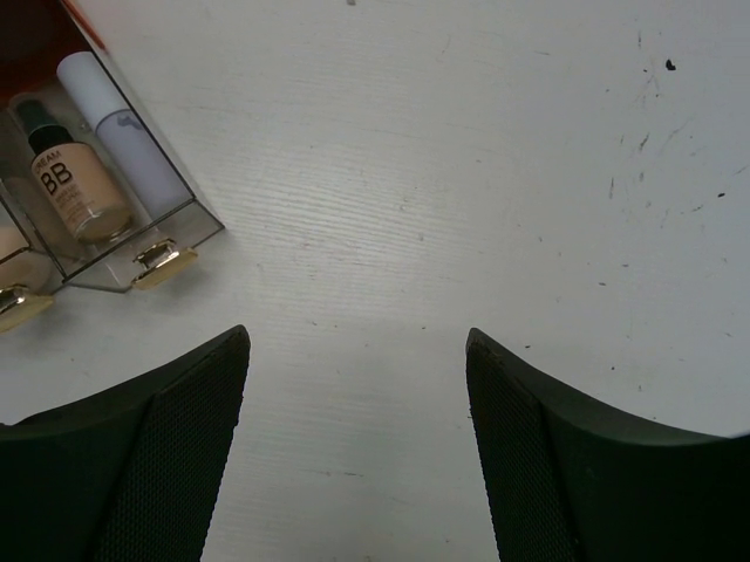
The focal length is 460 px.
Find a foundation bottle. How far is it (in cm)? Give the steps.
Position in the image: (91, 207)
Edge pixels: (41, 187), (93, 152)
Size in pixels = sqrt((93 - 41)^2 + (187 - 152)^2) = 63 px
Real size: about 3.5 cm
Distance from the camera = focal length * real size / size in pixels = 460 * 3.5 / 63 = 25.6 cm
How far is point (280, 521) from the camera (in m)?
0.281
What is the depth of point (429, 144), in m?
0.319
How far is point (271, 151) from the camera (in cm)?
31.2
